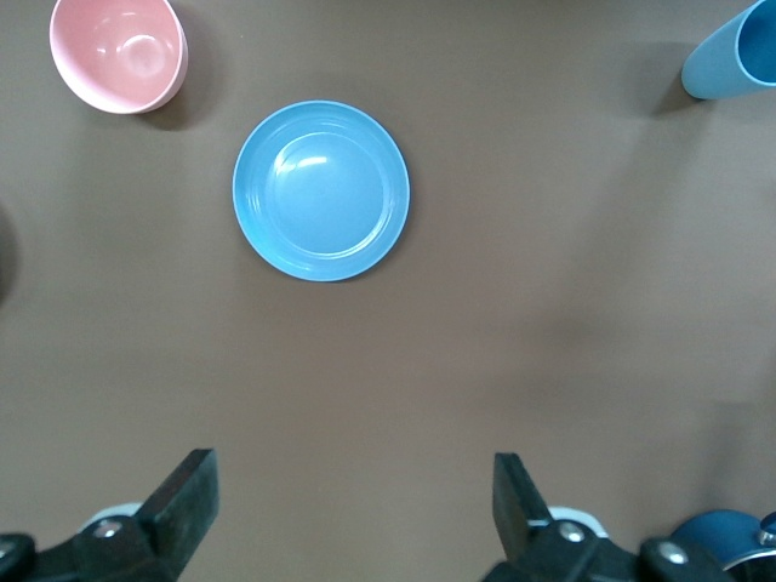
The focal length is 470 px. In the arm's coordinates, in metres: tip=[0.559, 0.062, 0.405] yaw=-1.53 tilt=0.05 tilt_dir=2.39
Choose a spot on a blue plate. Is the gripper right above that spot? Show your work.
Blue plate: pixel (321, 181)
Spot straight below the gripper: (390, 292)
Gap right in the image ~ -0.078 m
Gap up in the image ~ 0.131 m
Image right, in the arm's axes = (cos(yaw), sin(yaw)) = (cos(-1.53), sin(-1.53)) = (0.041, -0.999)
Image up, in the arm's axes = (-sin(yaw), cos(yaw)) = (0.999, 0.041)
Move = gap right * image right + gap up * image up = -0.078 * (0.041, -0.999) + 0.131 * (0.999, 0.041) = (0.128, 0.083) m
New position = tip + move = (0.559, 0.062) + (0.128, 0.083) = (0.687, 0.145) m
Distance to move = sqrt(0.128**2 + 0.083**2) = 0.153 m
Lined up (within 0.02 m)? 0.153 >= 0.02, so no
